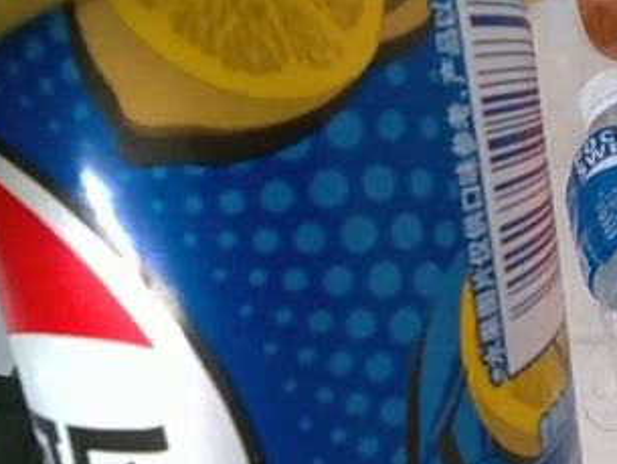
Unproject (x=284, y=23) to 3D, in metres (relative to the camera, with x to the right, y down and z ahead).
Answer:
(-0.001, -0.013, 0.051)

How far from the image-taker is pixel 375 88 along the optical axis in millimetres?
53

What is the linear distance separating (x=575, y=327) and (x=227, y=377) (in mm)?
303

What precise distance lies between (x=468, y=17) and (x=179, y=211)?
25mm

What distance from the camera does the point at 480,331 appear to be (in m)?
0.06

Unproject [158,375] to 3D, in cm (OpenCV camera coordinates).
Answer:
(-1.0, 1.0, 5.4)

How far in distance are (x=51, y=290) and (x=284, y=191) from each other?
0.058 feet

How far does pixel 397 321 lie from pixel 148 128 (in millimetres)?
21

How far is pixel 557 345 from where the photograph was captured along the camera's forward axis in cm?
6.7

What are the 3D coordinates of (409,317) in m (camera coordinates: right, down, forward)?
(0.007, 0.006, 0.055)

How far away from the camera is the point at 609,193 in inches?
10.57

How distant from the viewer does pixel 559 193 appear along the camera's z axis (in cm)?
36.9

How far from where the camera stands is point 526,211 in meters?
0.06

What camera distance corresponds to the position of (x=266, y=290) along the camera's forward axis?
5.3 cm

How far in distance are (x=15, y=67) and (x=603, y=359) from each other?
30.2cm

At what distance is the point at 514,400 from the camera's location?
0.06 metres

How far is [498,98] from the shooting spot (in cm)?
6.0
